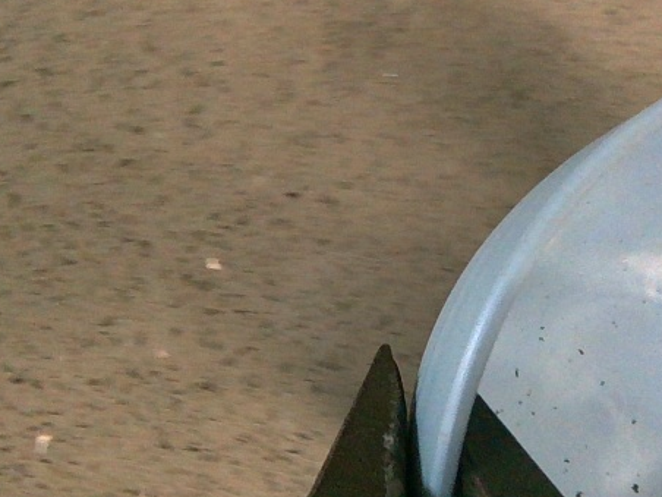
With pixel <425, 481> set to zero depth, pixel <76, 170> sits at 3.0 inches.
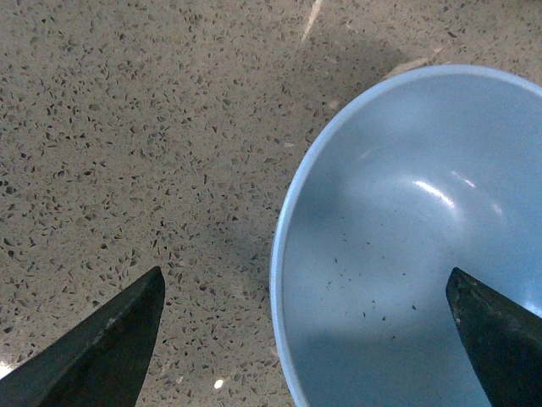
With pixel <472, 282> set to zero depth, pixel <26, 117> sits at 1.4 inches.
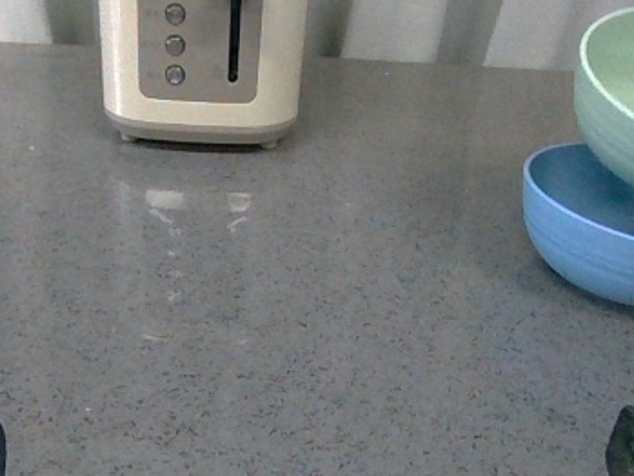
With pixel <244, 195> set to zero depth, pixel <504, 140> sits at 5.3 inches.
